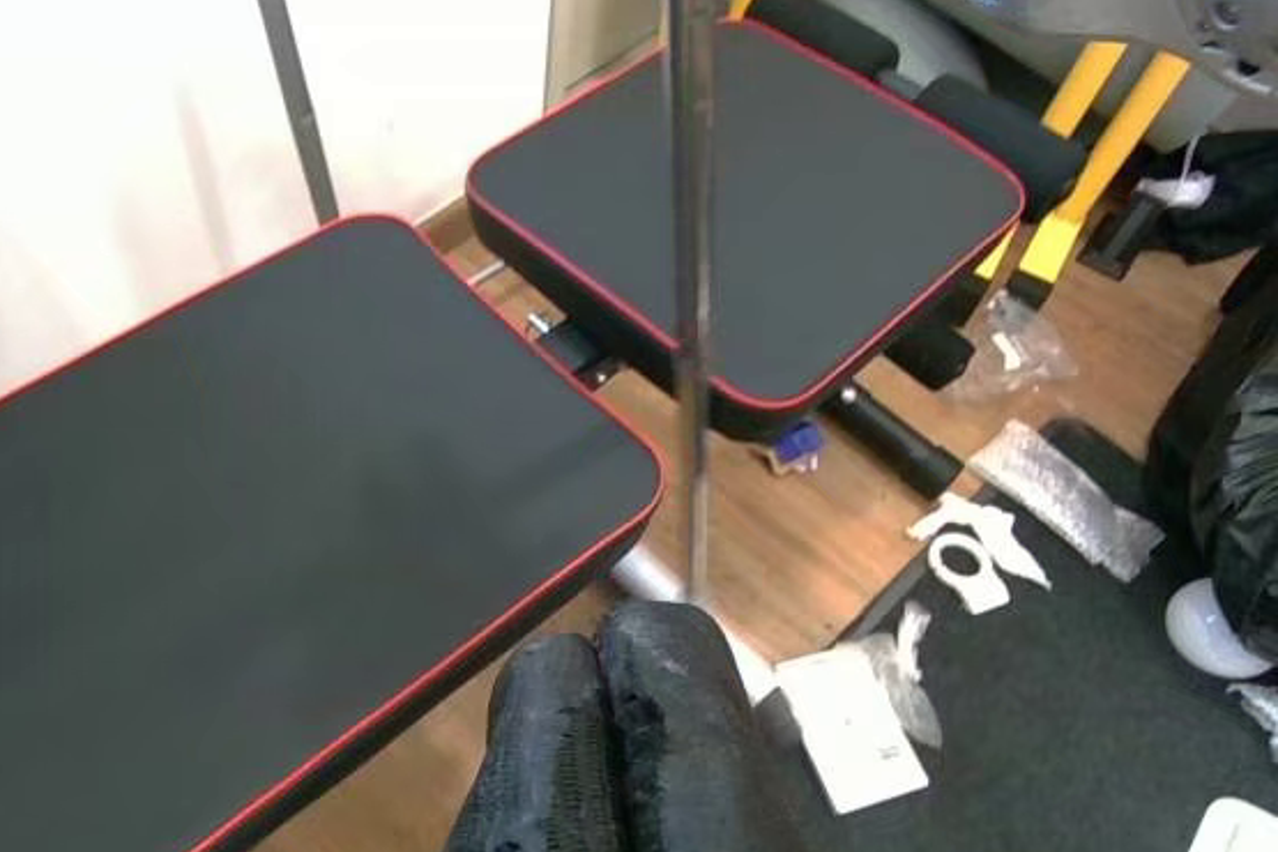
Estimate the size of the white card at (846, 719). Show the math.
True size ≈ 14.0 cm
Endpoints: (817, 655), (883, 799)
Size in pixels = √((883 - 817)² + (799 - 655)²) = 158 px
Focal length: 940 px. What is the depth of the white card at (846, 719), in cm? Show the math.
Depth = focal length × true size / size in pixels = 940 × 14.0 / 158 = 83.3 cm
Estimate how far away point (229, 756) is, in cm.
38.2
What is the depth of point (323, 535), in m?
0.436
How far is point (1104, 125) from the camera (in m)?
1.125
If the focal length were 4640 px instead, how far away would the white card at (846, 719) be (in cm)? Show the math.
Depth = focal length × true size / size in pixels = 4640 × 14.0 / 158 = 411.1 cm
